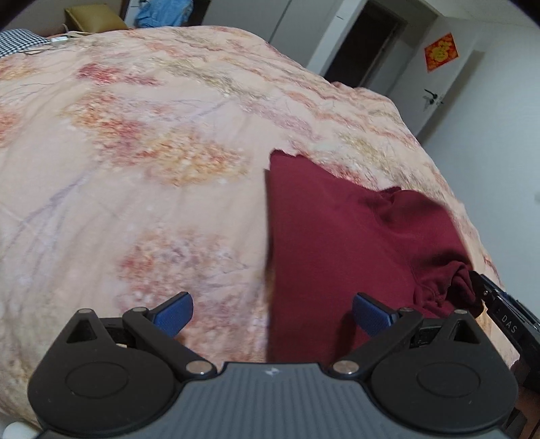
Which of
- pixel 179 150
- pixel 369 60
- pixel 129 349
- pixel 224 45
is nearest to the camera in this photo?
pixel 129 349

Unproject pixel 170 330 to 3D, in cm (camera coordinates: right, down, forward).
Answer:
(-5.1, 4.7, 11.0)

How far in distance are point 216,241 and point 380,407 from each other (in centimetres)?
19.5

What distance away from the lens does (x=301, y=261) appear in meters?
0.190

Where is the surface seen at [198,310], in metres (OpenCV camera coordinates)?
(-0.057, 0.057, 0.177)

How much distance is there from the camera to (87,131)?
0.722 ft

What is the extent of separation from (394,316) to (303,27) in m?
2.953

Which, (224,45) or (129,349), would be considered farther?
(224,45)

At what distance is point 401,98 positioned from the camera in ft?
7.135

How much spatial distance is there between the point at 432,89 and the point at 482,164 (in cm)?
85.6

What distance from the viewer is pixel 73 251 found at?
14.6cm

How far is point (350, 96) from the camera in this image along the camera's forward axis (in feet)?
3.810

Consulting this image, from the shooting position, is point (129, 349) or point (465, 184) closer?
point (129, 349)

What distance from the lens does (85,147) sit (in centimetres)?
20.6

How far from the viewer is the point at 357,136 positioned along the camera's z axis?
0.598 meters

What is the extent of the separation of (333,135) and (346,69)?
13.168ft

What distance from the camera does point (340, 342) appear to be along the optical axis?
5.82 inches

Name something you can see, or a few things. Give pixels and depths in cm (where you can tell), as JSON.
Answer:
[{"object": "red decoration", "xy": [442, 51]}, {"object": "floral pink bedspread", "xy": [135, 169], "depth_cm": 22.5}, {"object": "dark red garment", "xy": [338, 236], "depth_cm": 21.1}]
